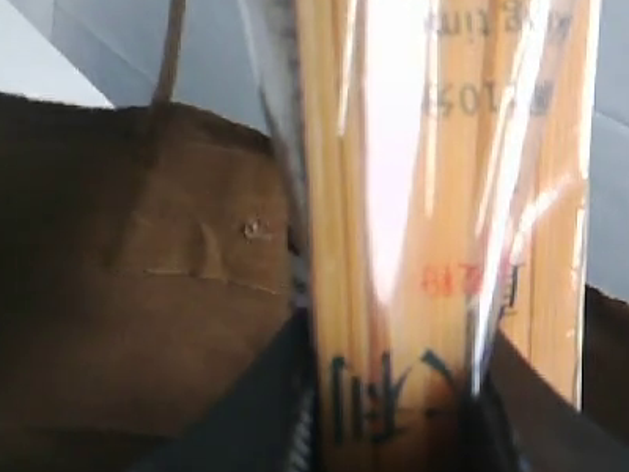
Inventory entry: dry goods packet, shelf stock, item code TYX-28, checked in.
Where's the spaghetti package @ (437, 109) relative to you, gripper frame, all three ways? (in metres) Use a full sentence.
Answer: Expressed in the hand's own frame, the displacement to the spaghetti package @ (437, 109) is 0.006 metres to the right, 0.049 metres up and 0.007 metres back.
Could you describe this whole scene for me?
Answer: A shiny, clear packet printed with dark and red characters fills much of the view, seen upside down near dark gripper jaws. Behind it is a brown bag with a thin handle, resting against a pale bluish-grey background.
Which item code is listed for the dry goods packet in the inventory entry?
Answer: The listed item code is TYX-28.
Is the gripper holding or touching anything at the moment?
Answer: Yes, it appears to be holding a clear plastic packet with long, thin, yellowish-tan sticks inside.
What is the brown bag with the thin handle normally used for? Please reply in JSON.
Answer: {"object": "brown bag", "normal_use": "carrying shopping or other items"}
